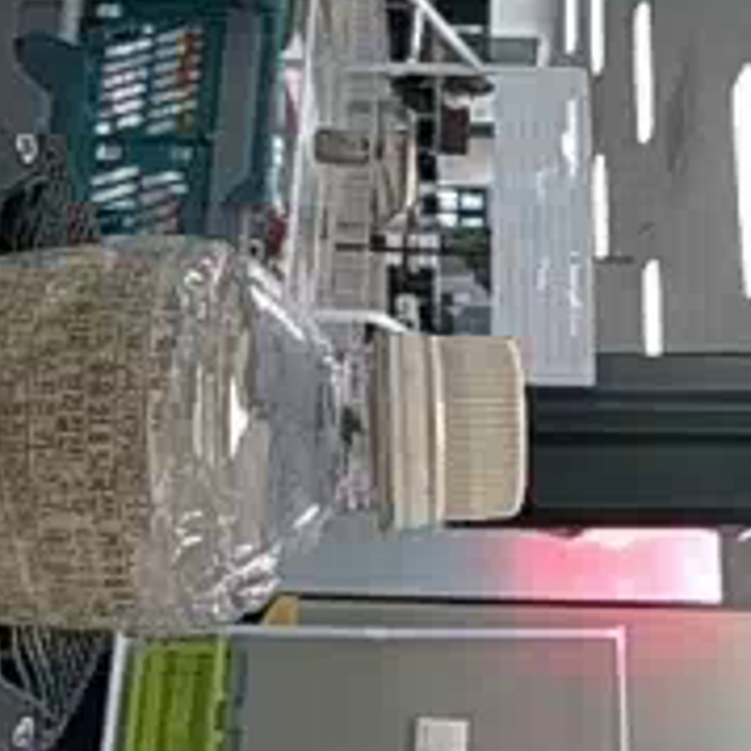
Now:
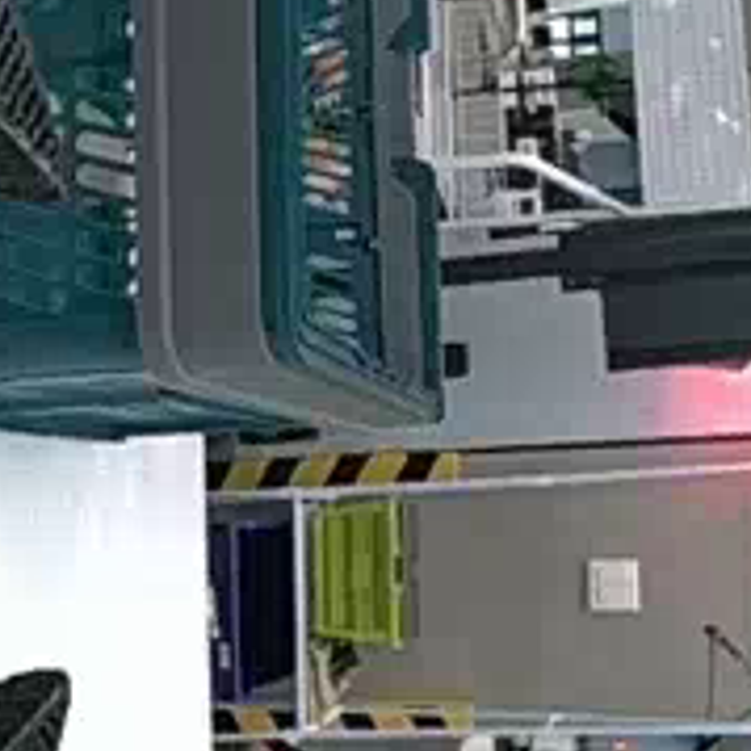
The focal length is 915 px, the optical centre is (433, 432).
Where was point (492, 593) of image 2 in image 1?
[317, 746]
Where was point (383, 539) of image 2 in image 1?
[207, 681]
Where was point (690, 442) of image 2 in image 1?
[529, 605]
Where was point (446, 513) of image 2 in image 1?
[277, 659]
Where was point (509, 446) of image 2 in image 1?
[349, 594]
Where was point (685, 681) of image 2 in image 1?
out of view
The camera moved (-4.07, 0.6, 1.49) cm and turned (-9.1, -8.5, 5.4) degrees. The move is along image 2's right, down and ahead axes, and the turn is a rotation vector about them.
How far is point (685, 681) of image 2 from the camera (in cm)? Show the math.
Same point in image 1: out of view, so can't triangulate
Estimated depth ≈ 221.0 cm
